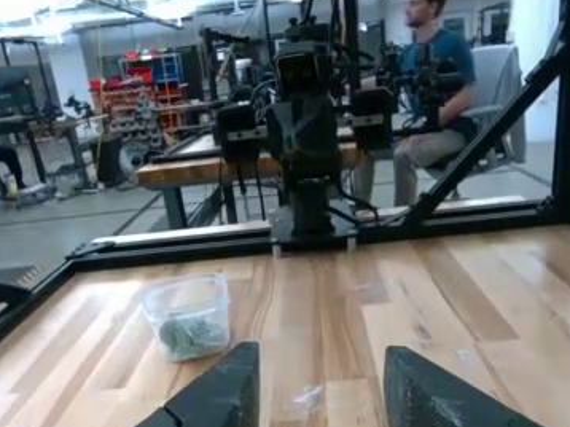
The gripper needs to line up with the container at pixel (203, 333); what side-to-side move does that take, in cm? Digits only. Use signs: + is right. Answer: -8.7
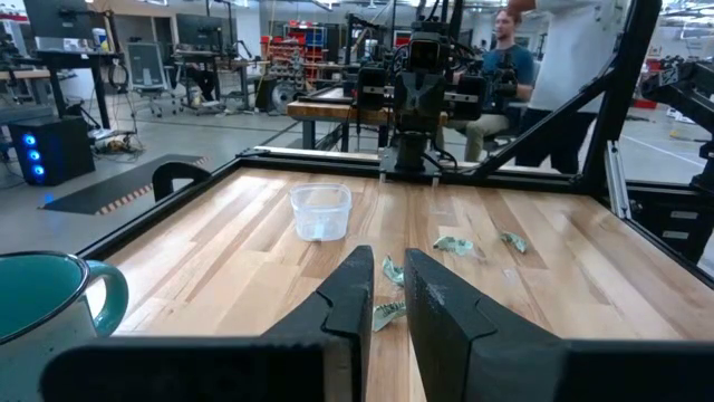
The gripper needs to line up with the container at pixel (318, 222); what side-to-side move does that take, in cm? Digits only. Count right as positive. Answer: -6.8
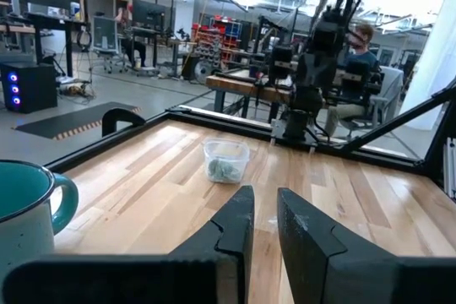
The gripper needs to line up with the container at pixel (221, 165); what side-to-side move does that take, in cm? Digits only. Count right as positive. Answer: -5.1
